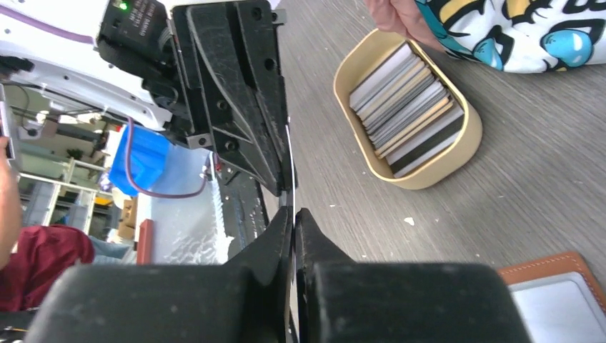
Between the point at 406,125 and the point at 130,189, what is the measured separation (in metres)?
0.896

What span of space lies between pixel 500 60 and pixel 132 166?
0.932 m

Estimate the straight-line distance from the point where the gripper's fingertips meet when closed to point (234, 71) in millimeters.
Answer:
96

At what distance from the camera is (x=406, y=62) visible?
0.321 meters

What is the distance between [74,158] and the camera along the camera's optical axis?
166.43 inches

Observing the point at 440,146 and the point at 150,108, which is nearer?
the point at 440,146

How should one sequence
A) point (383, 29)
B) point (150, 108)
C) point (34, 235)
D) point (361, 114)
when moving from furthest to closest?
1. point (34, 235)
2. point (150, 108)
3. point (361, 114)
4. point (383, 29)

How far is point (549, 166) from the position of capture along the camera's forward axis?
0.230m

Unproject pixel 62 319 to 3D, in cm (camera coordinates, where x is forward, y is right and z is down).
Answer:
(3.0, -2.4, 1.4)

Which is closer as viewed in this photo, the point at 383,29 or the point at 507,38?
the point at 507,38

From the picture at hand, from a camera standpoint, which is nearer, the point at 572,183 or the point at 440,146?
the point at 572,183

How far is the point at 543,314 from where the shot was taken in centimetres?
20.1

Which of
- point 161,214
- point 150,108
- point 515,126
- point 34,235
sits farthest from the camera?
point 34,235

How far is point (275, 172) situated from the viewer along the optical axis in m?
0.171

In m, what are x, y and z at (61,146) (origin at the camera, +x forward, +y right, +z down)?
(4.181, -3.258, -0.400)

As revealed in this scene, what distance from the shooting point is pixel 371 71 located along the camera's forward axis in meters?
0.378

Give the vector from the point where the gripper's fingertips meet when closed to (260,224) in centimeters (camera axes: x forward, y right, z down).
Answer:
(33.7, -5.8, 6.0)

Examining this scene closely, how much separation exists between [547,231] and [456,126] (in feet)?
0.356

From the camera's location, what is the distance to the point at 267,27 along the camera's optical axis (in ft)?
0.636

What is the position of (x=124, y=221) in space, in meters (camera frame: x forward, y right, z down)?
(3.177, -1.807, 0.482)

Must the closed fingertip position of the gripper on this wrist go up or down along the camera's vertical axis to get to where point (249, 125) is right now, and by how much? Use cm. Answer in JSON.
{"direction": "up", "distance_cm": 4.7}

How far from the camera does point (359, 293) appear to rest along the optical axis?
0.032 m

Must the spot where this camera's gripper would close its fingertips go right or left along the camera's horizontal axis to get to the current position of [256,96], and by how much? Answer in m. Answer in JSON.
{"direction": "left", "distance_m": 0.023}

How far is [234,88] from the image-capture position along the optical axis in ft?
0.606

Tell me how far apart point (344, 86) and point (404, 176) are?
0.461 feet

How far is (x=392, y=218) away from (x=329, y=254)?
249mm

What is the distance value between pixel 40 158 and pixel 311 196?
4819 mm
